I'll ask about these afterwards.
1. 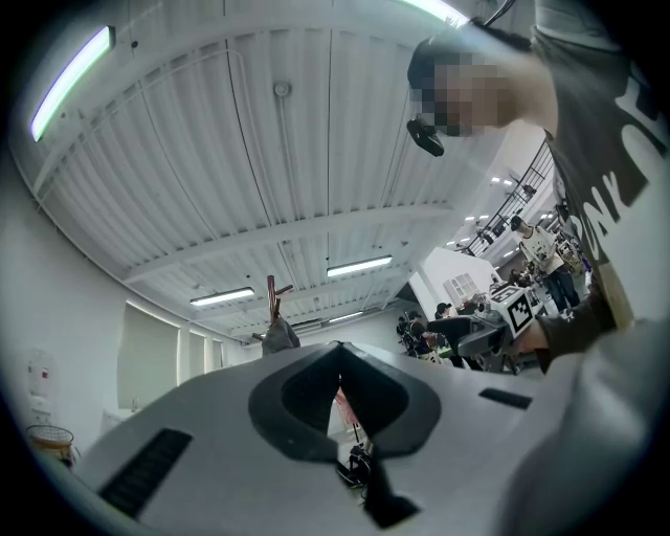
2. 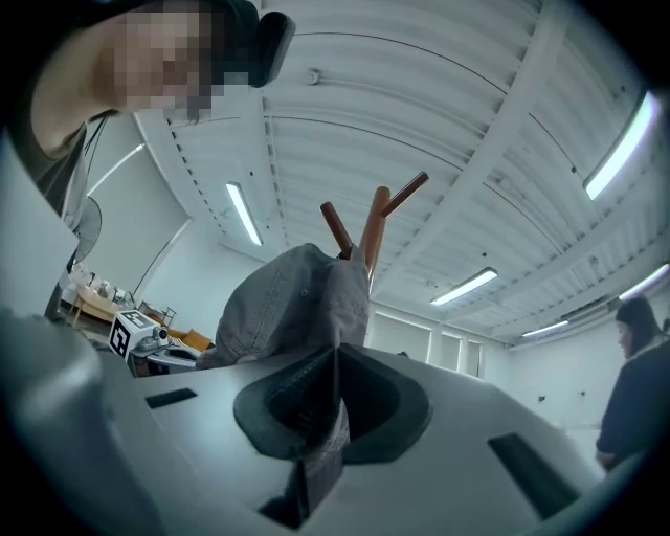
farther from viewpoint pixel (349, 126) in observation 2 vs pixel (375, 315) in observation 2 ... pixel (375, 315) in observation 2
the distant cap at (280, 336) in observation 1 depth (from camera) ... 0.48 meters
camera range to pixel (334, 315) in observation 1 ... 4.53 meters
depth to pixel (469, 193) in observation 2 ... 0.98 meters
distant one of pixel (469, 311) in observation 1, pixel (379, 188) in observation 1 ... pixel (469, 311) in observation 1
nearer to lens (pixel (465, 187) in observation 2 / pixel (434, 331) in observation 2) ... pixel (465, 187) in observation 2
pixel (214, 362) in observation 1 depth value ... 3.31 meters
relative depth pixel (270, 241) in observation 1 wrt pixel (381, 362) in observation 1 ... 1.71 meters
